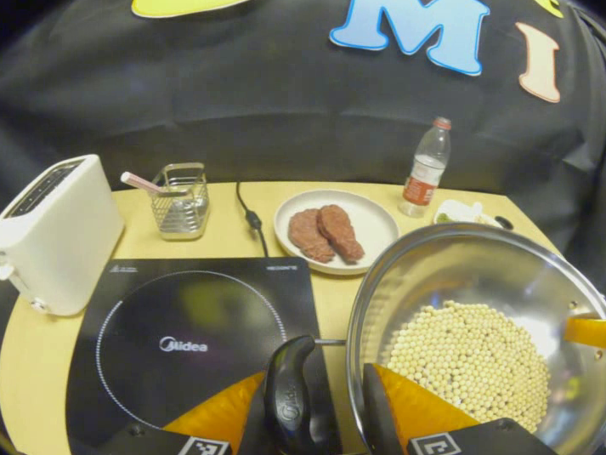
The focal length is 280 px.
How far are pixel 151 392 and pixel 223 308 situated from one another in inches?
5.21

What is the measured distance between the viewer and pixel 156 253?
1.327 feet

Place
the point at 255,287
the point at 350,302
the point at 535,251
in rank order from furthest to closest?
the point at 350,302 > the point at 255,287 > the point at 535,251

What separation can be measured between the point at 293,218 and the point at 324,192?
0.336 ft

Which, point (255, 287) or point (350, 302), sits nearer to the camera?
point (255, 287)

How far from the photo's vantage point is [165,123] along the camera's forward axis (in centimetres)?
47.1

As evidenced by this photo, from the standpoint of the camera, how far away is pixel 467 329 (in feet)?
0.655

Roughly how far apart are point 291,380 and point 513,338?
227 mm

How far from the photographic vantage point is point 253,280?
0.313m

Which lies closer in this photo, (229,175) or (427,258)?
(427,258)

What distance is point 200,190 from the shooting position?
470 millimetres

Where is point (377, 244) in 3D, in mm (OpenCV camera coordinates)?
(128, 32, 454)

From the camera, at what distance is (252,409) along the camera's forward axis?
0.092 meters

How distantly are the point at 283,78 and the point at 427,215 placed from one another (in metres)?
0.439

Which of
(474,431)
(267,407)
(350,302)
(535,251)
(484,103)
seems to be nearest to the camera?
(474,431)

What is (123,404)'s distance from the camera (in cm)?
16.2

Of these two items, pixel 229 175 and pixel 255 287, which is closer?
pixel 255 287

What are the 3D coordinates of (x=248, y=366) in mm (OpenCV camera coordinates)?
(-53, 147, 223)

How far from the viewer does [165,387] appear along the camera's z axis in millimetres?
189

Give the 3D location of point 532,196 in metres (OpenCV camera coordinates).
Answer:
(0.745, -0.136, 0.651)

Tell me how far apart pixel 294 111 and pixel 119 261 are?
441 millimetres

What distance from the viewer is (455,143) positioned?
1.860 ft

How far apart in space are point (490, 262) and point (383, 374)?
18.3cm
